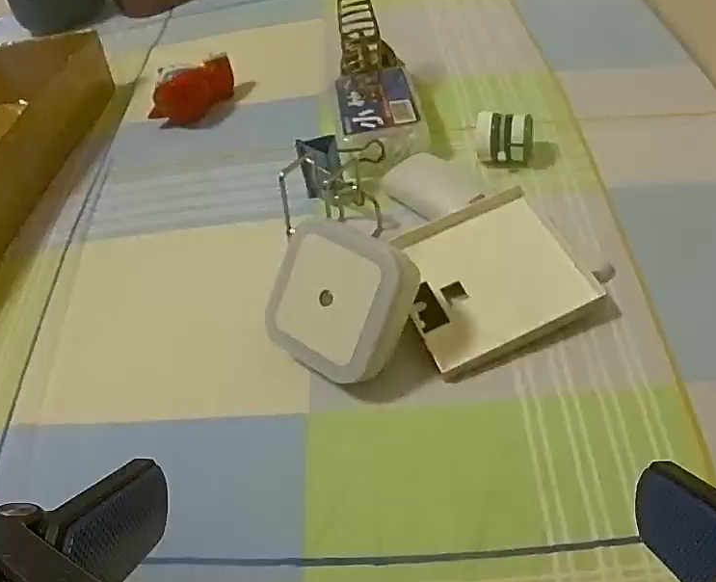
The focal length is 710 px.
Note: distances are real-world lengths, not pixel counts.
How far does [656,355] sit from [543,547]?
113 millimetres

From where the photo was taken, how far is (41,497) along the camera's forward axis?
320mm

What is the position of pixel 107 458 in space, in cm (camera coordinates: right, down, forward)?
(-12.3, 8.1, 33.1)

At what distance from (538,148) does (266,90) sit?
9.00 inches

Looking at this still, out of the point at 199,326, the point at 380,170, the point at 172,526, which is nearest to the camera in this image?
the point at 172,526

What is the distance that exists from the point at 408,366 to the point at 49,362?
0.205 m

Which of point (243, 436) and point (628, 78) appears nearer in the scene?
point (243, 436)

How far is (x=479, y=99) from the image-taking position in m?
0.494

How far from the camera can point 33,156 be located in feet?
1.624

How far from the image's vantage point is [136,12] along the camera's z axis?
0.732 meters

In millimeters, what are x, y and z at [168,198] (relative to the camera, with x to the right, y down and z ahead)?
(-129, -63, 476)

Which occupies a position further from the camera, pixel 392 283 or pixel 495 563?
pixel 392 283

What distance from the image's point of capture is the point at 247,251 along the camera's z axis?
0.422m

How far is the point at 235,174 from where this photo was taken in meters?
0.479

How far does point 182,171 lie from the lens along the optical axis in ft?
1.625

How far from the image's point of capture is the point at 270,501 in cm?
30.1

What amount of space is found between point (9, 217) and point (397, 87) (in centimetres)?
28.8

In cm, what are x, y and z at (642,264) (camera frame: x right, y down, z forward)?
(15.0, -1.4, 36.0)

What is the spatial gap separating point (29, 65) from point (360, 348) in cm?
48.1

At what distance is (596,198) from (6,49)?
535 millimetres

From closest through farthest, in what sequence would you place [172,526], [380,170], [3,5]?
[172,526] < [380,170] < [3,5]

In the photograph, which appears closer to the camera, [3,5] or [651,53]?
[651,53]

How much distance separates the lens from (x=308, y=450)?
0.317m
